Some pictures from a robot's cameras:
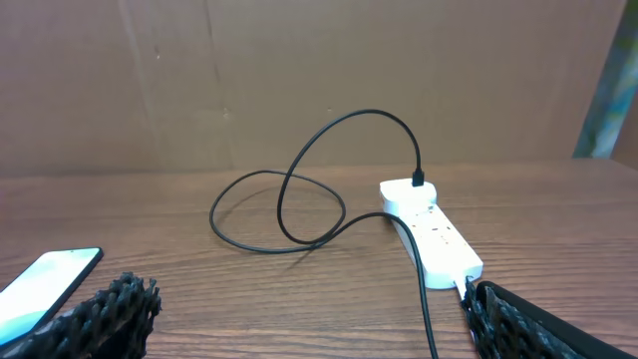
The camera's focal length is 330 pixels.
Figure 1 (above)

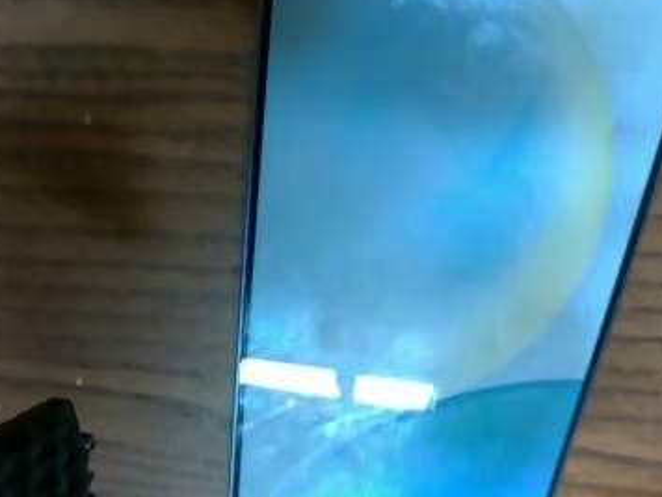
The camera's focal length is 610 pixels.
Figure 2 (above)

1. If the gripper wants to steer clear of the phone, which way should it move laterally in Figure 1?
Right.
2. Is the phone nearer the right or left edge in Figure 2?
Right.
